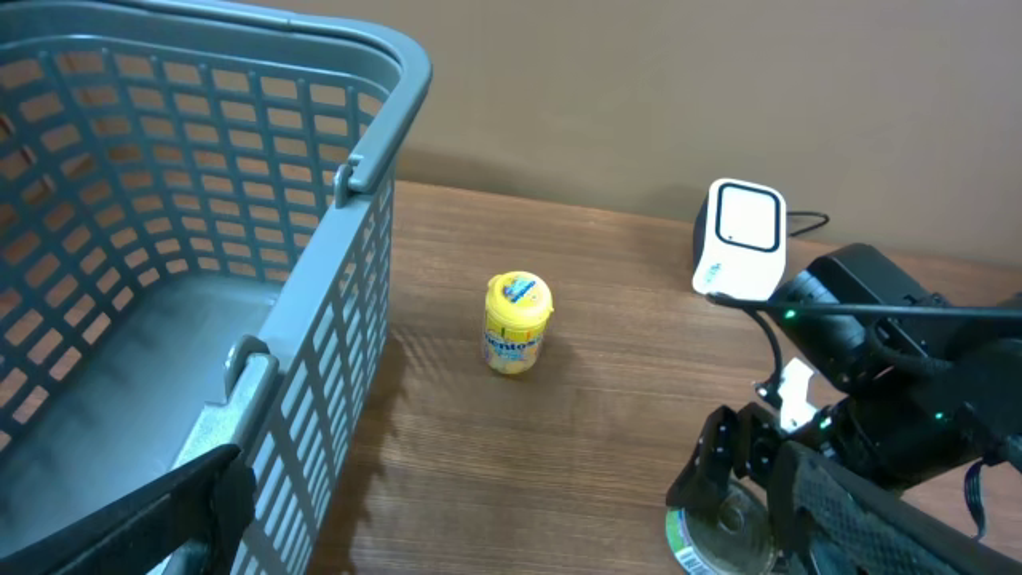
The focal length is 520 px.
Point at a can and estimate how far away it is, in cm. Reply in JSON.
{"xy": [519, 301], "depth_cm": 43.5}
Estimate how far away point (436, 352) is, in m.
0.504
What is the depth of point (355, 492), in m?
0.407
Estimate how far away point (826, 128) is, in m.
0.589
